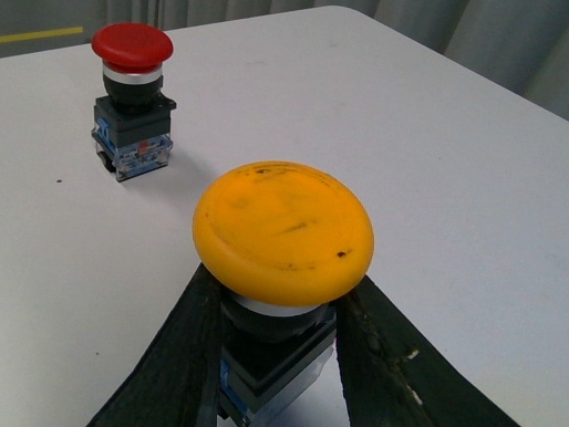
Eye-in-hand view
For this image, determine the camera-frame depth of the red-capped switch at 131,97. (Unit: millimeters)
224 millimeters.
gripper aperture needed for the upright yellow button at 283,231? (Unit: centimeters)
3.6 centimeters.
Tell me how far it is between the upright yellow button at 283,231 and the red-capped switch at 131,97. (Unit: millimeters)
160 millimeters.
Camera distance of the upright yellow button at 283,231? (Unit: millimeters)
84 millimeters.
